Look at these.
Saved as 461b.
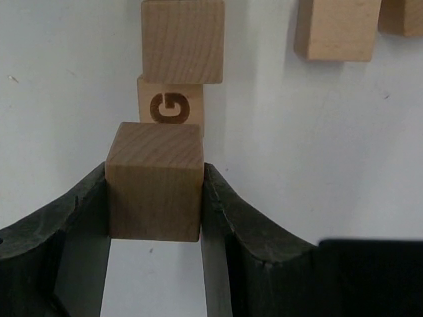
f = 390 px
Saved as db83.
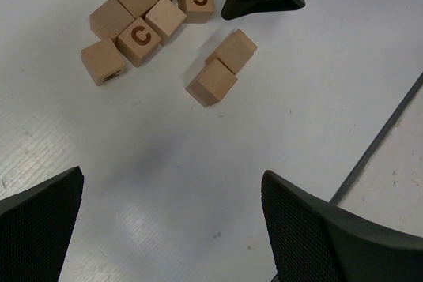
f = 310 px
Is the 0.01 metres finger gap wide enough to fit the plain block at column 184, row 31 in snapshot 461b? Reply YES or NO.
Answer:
NO
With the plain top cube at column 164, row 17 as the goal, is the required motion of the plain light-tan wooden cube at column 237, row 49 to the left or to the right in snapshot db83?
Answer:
left
